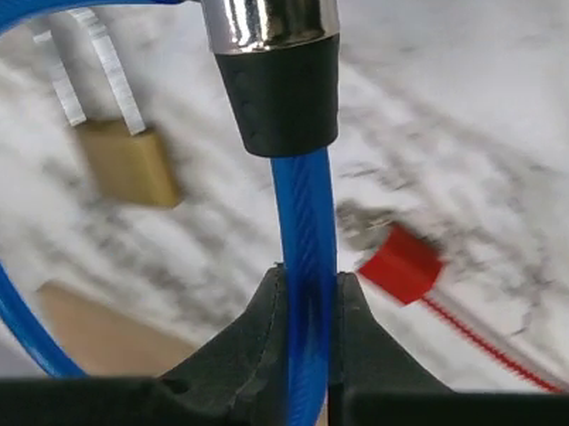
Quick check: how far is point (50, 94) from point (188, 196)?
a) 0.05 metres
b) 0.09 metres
b

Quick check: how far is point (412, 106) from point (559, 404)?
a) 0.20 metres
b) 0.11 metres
a

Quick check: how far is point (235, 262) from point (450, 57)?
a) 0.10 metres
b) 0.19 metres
b

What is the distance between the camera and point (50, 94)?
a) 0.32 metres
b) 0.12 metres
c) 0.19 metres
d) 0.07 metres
a

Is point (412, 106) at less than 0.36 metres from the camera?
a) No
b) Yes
b

